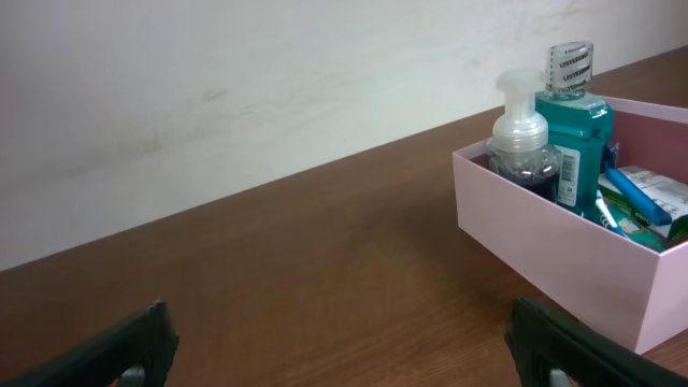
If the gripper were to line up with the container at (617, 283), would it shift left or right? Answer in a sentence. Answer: In this image, the container at (617, 283) sits on the gripper's right.
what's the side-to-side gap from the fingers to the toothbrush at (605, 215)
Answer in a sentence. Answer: The side offset from the fingertips to the toothbrush at (605, 215) works out to 24.0 cm to the right.
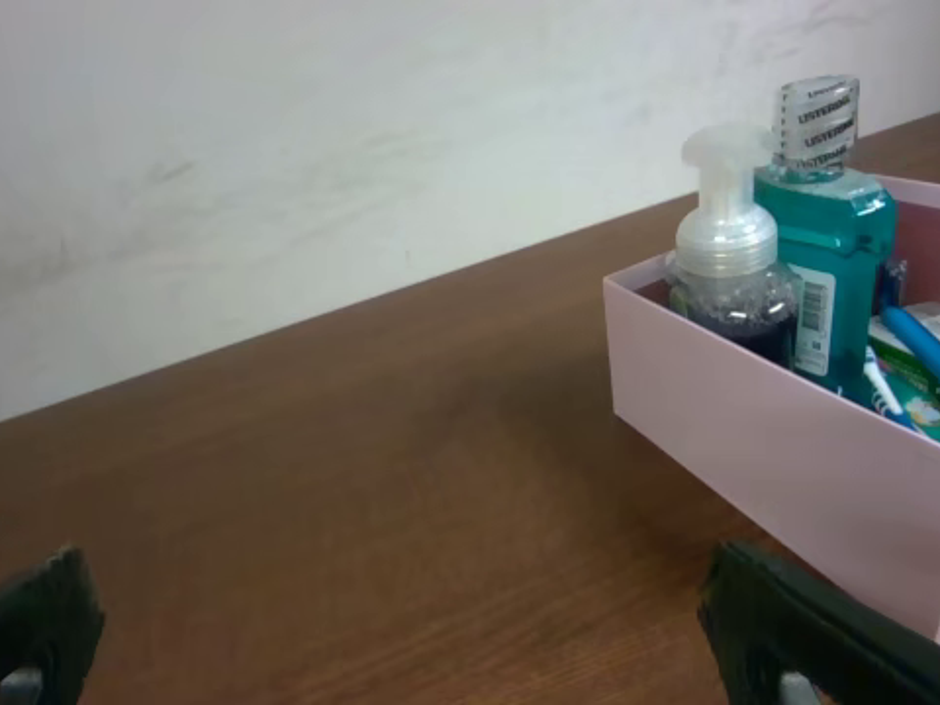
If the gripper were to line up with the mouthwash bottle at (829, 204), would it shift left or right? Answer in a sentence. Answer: In this image, the mouthwash bottle at (829, 204) sits on the gripper's right.
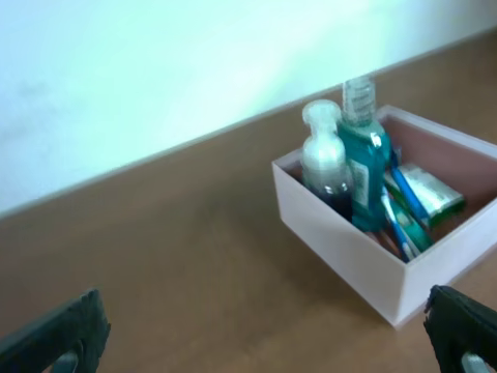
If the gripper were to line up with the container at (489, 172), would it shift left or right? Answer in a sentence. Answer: In this image, the container sits on the gripper's right.
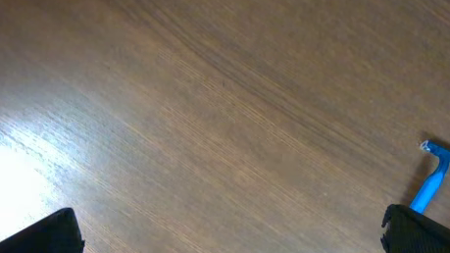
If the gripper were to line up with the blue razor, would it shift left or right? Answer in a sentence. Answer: In this image, the blue razor sits on the gripper's right.
